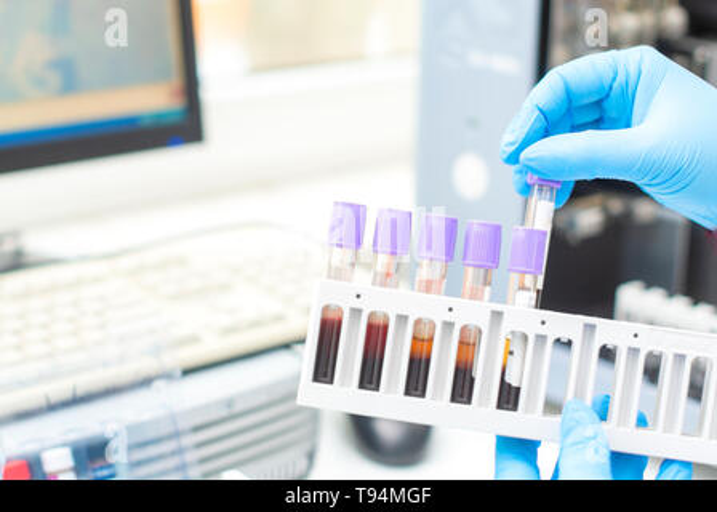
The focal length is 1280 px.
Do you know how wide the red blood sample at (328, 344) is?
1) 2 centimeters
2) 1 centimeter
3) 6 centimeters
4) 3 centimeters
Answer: 2) 1 centimeter
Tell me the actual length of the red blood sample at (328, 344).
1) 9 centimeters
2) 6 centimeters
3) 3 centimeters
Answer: 3) 3 centimeters
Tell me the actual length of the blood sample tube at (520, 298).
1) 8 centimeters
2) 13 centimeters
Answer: 1) 8 centimeters
